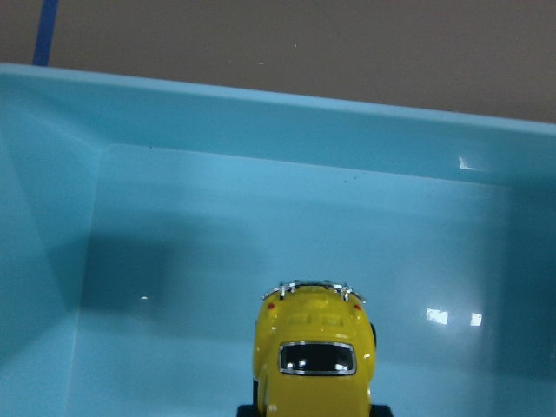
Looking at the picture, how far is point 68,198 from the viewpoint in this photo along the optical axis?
0.775 ft

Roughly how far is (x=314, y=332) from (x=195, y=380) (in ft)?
0.52

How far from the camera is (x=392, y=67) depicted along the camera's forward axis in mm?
263

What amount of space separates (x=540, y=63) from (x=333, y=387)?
0.26m

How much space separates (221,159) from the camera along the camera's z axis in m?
0.26

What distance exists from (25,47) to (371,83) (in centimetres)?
22.9

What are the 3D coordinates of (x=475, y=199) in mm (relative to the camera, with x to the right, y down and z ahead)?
(127, -5, 258)

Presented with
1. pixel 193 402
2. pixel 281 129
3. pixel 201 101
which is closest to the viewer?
pixel 201 101

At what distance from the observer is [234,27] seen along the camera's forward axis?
0.27 metres

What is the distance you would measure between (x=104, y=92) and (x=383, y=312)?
0.661 ft

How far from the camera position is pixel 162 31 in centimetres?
26.4

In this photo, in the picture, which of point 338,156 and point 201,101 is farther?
point 338,156

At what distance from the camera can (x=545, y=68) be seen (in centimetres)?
26.2

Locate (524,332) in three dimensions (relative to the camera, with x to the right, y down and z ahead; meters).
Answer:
(0.157, 0.080, 0.255)

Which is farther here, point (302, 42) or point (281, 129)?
point (302, 42)

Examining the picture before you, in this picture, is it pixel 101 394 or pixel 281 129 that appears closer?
pixel 281 129

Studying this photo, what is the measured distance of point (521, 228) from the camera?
25.7 centimetres

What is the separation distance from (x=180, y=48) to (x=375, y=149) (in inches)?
5.81

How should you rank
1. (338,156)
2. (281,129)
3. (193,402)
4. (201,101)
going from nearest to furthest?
(201,101), (281,129), (338,156), (193,402)

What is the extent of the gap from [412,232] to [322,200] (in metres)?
0.06

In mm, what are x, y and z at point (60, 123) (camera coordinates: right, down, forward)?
(-118, -45, 216)

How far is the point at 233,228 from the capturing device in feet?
0.85

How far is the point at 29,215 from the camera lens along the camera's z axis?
208mm
